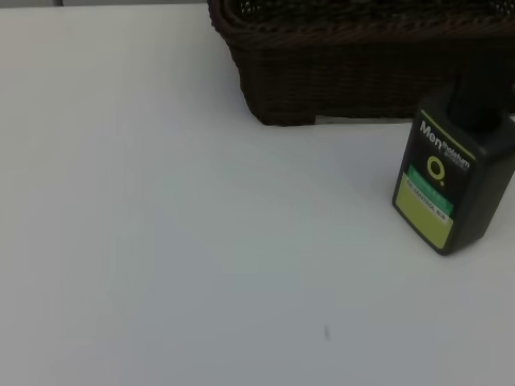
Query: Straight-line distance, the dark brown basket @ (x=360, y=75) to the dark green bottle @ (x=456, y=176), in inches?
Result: 5.2
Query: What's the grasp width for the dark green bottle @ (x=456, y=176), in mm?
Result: 65
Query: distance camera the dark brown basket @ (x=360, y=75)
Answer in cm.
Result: 47.5
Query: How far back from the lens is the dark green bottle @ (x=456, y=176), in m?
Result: 0.383
